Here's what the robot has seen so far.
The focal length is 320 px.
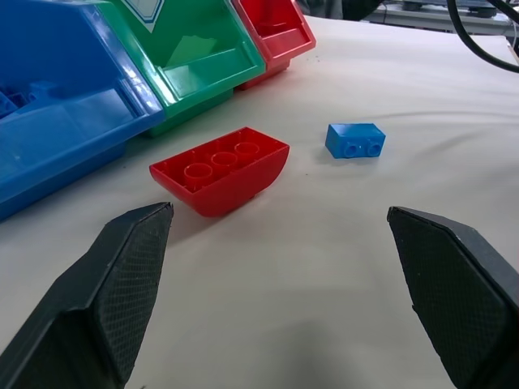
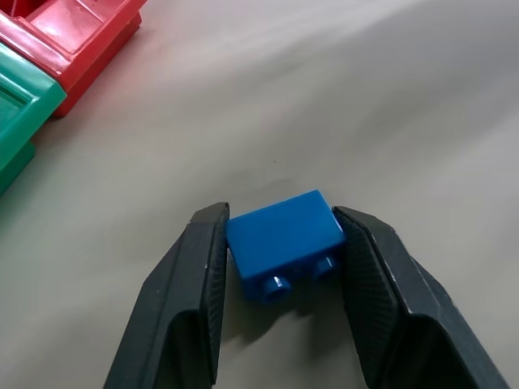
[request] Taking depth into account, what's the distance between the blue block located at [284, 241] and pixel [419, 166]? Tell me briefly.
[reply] Looks like 5.9 centimeters.
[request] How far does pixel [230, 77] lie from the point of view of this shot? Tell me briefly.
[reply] About 15.1 centimeters.
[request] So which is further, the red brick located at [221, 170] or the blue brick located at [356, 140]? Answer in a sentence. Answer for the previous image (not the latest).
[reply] The blue brick is further away.
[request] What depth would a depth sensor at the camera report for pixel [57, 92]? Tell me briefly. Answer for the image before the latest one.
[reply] 20.2 centimeters from the camera.
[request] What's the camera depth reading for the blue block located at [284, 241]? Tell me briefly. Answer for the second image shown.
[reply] Looks like 8.9 centimeters.
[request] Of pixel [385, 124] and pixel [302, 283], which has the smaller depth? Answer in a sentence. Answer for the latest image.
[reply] Pretty sure it's pixel [302, 283].
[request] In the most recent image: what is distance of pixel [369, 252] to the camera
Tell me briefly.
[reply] Maybe 7.2 centimeters.
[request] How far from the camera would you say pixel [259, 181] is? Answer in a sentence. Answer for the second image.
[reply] Its depth is about 11.3 centimeters.
